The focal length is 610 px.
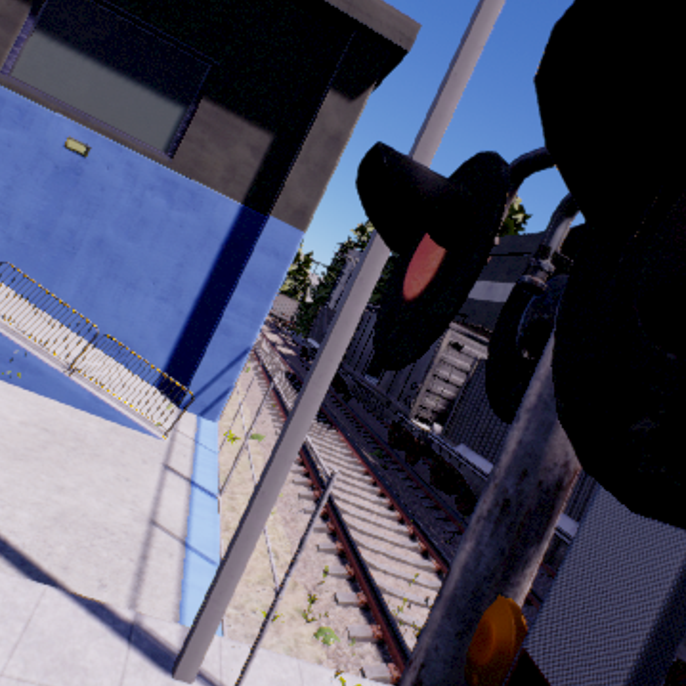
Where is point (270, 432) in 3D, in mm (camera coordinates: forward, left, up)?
(16388, 1862, -2310)

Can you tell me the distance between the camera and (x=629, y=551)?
1.05 meters

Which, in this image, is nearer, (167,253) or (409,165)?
(409,165)

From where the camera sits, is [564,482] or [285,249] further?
[285,249]

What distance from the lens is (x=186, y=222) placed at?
48.2ft

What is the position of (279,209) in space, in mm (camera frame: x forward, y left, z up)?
(14596, 1477, 3246)

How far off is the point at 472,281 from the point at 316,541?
9042mm

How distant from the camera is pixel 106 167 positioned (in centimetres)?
1418

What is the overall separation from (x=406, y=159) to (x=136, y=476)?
8.70 m

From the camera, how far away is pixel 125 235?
14.4 metres

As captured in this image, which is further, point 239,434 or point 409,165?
point 239,434

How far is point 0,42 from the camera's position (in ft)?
44.1

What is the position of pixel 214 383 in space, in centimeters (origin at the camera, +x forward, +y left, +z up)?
(1478, 299, -90)

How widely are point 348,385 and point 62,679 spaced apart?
23544 millimetres

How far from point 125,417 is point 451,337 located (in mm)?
11243

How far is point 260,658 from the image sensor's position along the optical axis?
239 inches

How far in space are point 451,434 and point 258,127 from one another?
975 centimetres

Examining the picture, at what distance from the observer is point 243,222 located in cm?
1495

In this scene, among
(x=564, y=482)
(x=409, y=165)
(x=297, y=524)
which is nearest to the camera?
(x=564, y=482)

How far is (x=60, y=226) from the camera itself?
14.1 metres

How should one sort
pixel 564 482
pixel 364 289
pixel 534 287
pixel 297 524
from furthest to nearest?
pixel 297 524 → pixel 364 289 → pixel 534 287 → pixel 564 482

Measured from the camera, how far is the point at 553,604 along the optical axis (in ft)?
3.84

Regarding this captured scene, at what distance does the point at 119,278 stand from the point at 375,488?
779cm
